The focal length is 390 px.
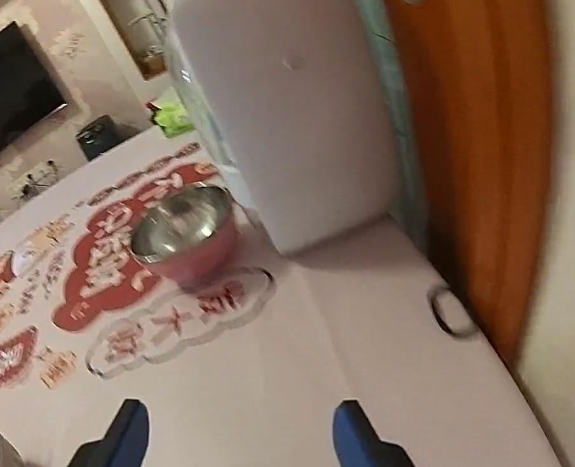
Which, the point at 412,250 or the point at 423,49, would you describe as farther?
the point at 412,250

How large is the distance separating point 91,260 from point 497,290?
1.744ft

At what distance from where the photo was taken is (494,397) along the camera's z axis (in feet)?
0.73

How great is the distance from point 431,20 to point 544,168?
0.374 feet

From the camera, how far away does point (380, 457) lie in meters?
0.08

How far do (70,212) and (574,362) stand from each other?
2.788 feet

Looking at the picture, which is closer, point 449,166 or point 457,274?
point 449,166

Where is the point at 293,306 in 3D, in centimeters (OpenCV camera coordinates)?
(0.6, 6.5, 34.3)

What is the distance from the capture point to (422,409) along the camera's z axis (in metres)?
0.23

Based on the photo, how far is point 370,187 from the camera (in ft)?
1.16

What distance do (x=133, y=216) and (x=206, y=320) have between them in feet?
1.01

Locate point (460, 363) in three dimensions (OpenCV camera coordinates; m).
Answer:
(0.129, 0.088, 0.252)

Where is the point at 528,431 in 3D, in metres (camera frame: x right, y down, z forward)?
(0.165, 0.119, 0.196)

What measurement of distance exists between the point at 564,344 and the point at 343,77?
24.1 centimetres

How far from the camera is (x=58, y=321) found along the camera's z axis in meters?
0.45

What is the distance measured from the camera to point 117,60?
5.918ft

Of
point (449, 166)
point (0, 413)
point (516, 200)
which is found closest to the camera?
point (516, 200)

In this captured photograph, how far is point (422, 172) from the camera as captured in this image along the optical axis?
1.140 ft

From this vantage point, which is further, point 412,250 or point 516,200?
point 412,250

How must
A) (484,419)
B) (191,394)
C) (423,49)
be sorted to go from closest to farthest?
(484,419), (423,49), (191,394)

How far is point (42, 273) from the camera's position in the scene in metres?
0.57

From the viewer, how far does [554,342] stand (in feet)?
0.63

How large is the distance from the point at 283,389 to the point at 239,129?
202mm
